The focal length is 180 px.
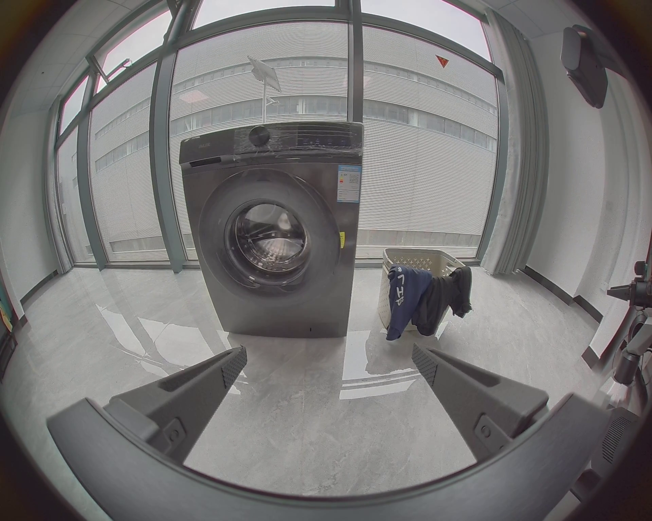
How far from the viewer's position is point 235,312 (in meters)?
0.695

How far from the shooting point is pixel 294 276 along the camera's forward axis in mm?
612

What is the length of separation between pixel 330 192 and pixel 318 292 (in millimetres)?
353

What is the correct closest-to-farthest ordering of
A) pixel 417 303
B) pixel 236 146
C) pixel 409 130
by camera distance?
pixel 236 146, pixel 417 303, pixel 409 130

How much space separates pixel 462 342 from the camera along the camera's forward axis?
27.51 inches

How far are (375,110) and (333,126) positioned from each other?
3.170 ft

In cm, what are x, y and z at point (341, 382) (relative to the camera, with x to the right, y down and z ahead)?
(6.2, 46.0, 58.0)

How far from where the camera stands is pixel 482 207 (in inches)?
52.79

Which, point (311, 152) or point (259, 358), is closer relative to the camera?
point (311, 152)

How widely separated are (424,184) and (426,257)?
741 mm

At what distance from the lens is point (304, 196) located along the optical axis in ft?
1.657

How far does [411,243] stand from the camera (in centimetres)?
146.1

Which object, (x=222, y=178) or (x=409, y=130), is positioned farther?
(x=409, y=130)

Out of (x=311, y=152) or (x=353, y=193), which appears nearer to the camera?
(x=311, y=152)

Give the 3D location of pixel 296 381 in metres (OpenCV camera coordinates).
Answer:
(-0.107, 0.457, 0.584)

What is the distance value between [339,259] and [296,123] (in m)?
0.443

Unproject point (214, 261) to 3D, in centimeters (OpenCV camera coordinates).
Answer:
(-38.7, 0.5, 55.7)

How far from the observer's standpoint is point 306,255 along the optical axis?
588 mm

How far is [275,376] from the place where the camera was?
593mm

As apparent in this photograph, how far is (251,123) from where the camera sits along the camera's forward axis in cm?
98.2

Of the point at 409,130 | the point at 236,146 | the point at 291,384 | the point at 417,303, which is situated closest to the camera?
the point at 236,146

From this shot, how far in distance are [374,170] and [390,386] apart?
1.310 metres

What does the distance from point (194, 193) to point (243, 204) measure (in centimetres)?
18.9
